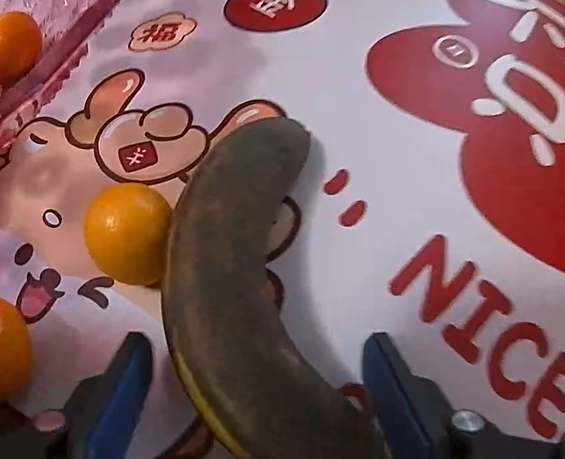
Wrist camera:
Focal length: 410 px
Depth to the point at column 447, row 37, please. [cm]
roughly 20 centimetres
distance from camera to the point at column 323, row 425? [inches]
roughly 4 inches
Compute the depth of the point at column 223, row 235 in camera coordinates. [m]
roughly 0.11 metres
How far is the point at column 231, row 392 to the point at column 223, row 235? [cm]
roughly 4 centimetres
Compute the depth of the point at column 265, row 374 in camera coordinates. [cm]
roughly 10 centimetres
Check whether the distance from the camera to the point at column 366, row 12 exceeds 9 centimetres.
yes
